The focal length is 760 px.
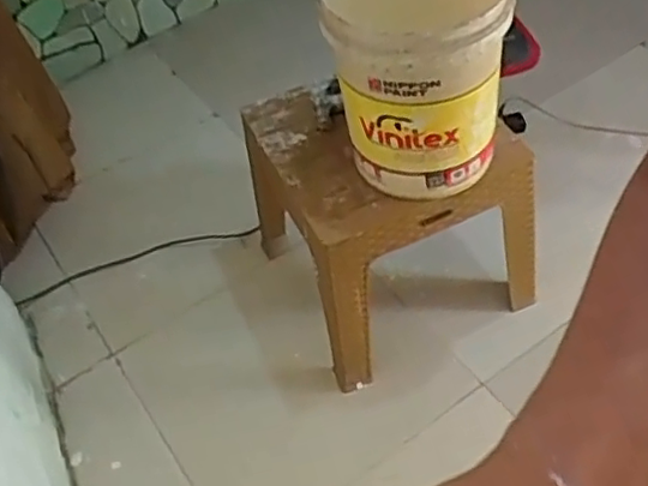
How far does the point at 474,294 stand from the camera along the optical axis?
6.087 feet

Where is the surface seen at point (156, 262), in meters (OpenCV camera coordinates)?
(-0.395, 0.045, 1.854)

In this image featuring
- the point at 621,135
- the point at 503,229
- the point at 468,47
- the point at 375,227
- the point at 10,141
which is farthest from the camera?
the point at 621,135

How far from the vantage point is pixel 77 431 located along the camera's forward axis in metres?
1.642

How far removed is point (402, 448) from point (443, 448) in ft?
0.276

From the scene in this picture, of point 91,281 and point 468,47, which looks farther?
point 91,281

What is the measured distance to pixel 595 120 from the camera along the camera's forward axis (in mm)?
2169

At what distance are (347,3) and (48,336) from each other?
3.374 feet

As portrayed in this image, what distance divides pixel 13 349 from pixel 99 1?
107.4 centimetres

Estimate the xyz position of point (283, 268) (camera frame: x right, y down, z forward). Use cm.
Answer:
(-9.4, 6.0, 183.7)

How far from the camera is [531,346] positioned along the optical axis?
1.674m

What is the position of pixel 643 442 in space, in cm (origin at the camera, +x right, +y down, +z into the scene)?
(10.5, 6.5, 24.4)

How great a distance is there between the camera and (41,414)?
158.3 cm

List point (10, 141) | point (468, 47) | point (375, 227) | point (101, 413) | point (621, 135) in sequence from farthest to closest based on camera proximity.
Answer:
point (621, 135)
point (10, 141)
point (101, 413)
point (375, 227)
point (468, 47)

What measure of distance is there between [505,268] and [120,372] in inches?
34.50

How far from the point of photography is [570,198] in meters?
1.971

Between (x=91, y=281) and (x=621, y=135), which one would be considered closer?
(x=91, y=281)

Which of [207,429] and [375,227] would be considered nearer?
[375,227]

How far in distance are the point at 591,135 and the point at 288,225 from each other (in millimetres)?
959

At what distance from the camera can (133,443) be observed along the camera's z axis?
1620 mm

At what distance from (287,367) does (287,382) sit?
1.21 inches

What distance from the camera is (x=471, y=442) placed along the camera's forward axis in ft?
5.259

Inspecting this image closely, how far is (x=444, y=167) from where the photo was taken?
1.336 meters
